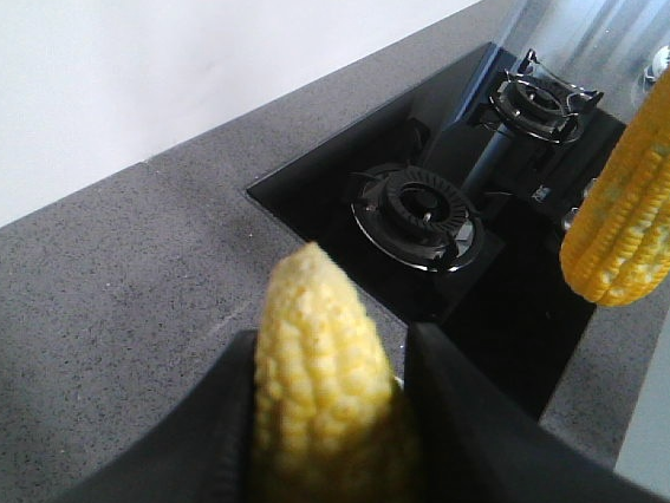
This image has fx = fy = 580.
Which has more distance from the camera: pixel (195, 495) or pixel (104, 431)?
Pixel (104, 431).

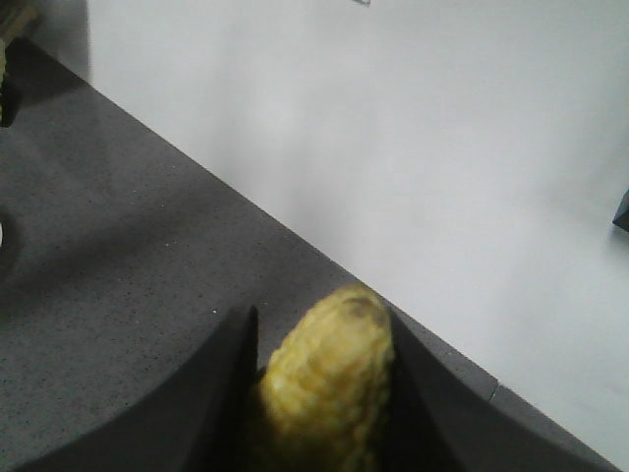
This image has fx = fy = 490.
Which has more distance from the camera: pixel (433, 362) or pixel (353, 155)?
Pixel (353, 155).

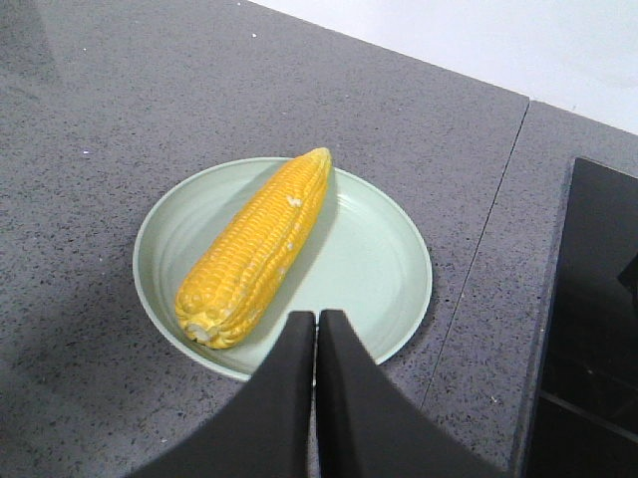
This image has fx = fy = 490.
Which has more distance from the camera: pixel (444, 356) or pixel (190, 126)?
Pixel (190, 126).

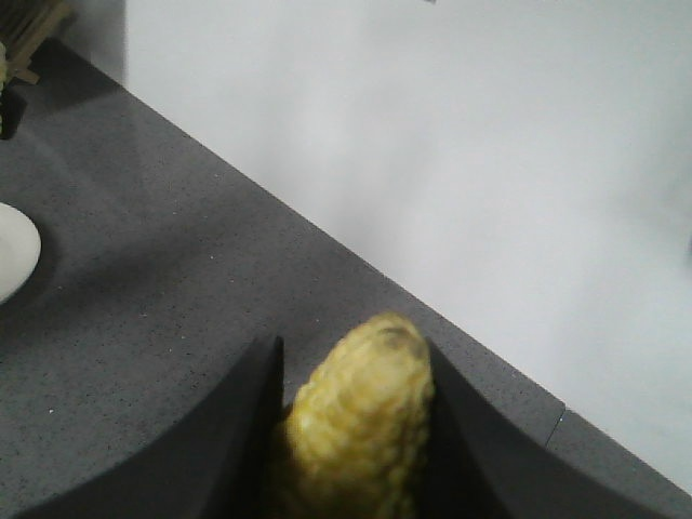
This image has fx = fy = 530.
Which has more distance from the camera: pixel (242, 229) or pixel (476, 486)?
Pixel (242, 229).

